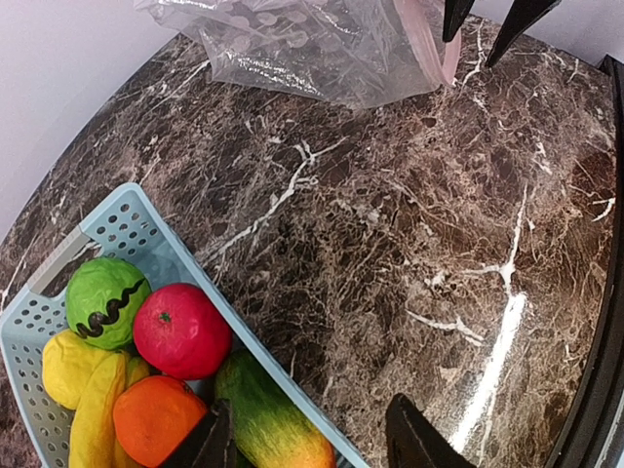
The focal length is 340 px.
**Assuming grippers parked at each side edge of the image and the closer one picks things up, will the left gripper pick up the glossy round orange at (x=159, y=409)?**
yes

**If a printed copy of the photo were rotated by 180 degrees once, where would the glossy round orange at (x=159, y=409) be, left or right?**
right

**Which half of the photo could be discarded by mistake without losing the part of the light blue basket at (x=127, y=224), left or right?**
right

